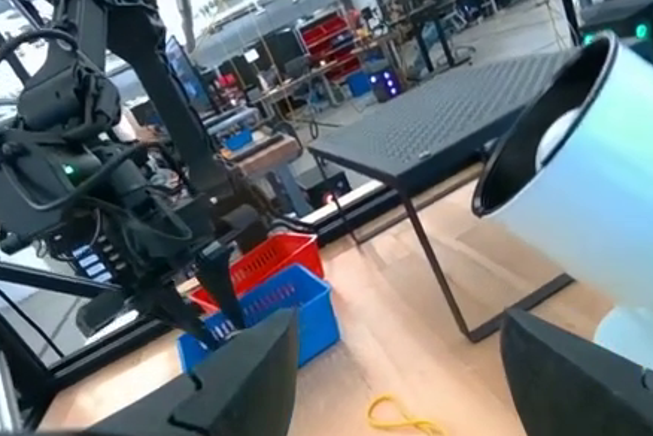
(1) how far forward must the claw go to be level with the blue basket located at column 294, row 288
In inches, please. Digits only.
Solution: 16
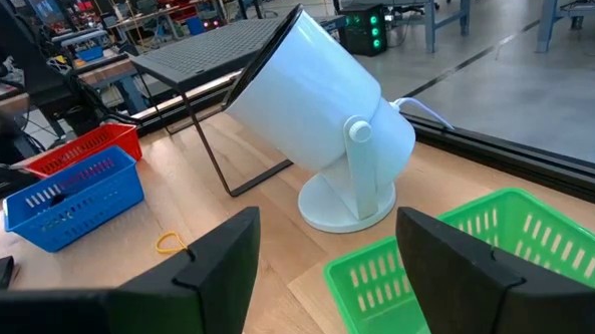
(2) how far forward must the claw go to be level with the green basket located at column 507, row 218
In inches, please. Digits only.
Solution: 4
